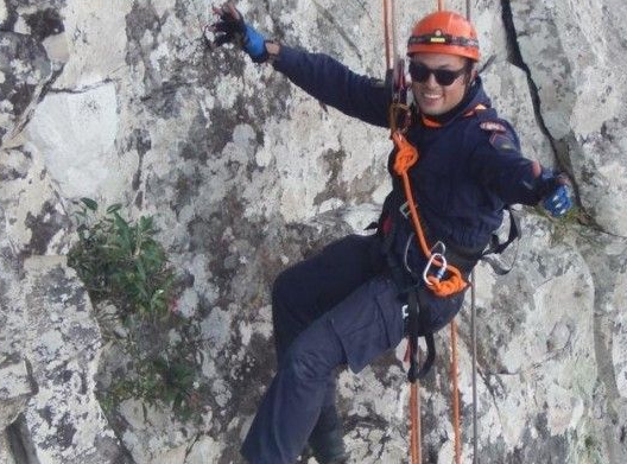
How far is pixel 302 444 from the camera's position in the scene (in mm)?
6387

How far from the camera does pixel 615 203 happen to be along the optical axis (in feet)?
31.1

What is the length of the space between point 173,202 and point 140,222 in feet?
1.15

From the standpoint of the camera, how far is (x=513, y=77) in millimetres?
9410

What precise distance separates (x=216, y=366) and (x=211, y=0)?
2.22 metres

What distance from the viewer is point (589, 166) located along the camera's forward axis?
9.43 metres

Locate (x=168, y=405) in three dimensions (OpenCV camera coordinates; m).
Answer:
(-0.86, 1.02, 7.27)

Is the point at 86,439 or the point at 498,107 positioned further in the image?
the point at 498,107

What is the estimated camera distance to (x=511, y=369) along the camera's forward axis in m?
8.79

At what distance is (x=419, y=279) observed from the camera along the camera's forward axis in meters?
6.39

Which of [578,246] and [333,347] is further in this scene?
[578,246]

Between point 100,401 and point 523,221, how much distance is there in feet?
12.0

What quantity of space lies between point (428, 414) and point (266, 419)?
6.53 ft

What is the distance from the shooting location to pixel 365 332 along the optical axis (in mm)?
6342

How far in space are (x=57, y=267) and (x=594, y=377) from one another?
16.0 ft

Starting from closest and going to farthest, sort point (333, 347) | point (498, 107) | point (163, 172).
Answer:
point (333, 347), point (163, 172), point (498, 107)

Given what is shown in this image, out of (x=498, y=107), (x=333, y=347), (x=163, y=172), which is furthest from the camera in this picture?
(x=498, y=107)

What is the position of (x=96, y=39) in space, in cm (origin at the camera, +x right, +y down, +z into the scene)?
(-123, -109, 704)

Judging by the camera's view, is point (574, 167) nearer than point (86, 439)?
No

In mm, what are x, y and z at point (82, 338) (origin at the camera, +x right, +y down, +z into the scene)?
(-1260, 583, 6728)

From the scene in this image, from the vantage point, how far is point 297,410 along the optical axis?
6228mm

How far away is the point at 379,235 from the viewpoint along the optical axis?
6.60 metres

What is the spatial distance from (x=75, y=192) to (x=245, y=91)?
1.29 m
